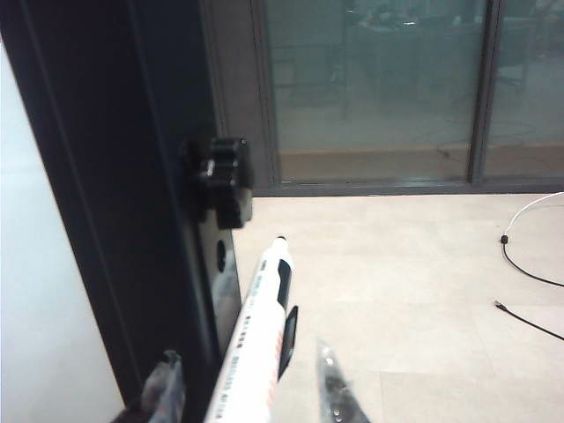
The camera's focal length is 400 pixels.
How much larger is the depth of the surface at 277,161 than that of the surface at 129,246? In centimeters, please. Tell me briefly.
194.6 cm.
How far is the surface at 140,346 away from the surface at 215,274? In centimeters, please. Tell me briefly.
That's roughly 2.5 cm.
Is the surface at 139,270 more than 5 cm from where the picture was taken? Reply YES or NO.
YES
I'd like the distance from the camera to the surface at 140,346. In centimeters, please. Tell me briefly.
That's 10.0 cm.
